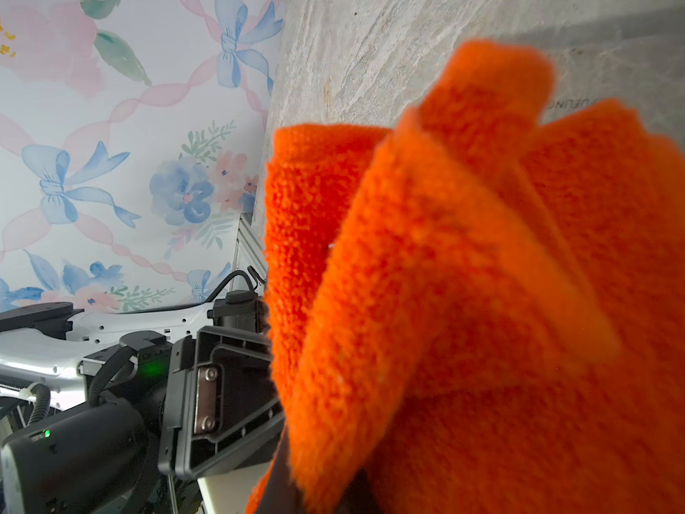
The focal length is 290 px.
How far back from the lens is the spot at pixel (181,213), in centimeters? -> approx. 64.6 centimeters
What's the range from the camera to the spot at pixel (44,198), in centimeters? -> approx. 48.5 centimeters
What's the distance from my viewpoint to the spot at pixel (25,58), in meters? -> approx. 0.397 meters
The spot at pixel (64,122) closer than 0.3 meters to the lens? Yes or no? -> no
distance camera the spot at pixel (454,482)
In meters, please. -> approx. 0.061 meters
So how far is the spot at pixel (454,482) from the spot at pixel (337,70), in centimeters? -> approx. 45.9 centimeters
